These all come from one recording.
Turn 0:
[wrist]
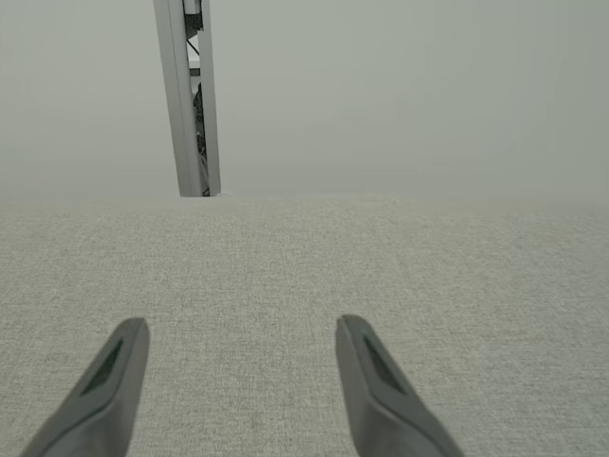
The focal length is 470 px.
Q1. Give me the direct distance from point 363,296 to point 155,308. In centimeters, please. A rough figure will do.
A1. 12

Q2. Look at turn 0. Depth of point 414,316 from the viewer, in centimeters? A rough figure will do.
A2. 27

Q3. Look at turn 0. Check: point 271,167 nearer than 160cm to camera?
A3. yes

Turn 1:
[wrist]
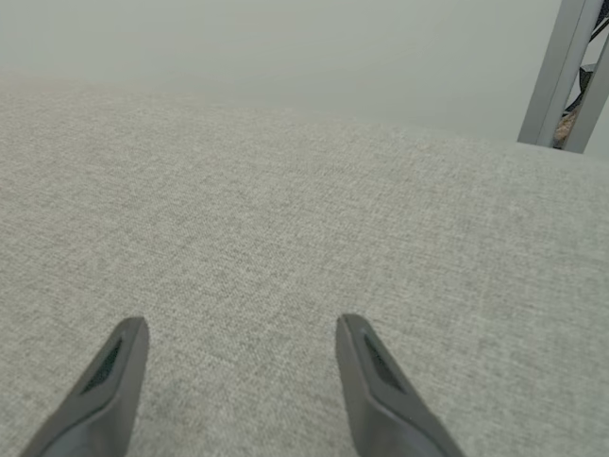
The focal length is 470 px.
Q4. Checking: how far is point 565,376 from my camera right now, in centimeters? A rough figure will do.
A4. 12

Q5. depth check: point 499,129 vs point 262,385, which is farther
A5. point 499,129

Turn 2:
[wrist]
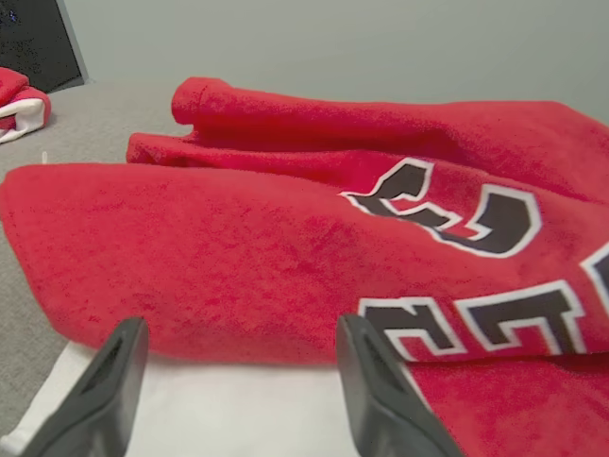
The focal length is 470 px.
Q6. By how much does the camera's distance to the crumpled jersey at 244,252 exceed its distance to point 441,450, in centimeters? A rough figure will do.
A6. 8

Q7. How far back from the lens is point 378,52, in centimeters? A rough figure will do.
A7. 66

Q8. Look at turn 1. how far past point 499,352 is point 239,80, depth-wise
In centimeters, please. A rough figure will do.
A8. 51

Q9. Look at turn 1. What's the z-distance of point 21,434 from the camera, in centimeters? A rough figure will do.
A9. 9

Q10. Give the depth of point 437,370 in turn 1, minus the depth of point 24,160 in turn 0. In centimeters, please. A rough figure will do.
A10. -55

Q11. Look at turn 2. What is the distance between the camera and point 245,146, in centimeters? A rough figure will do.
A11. 24

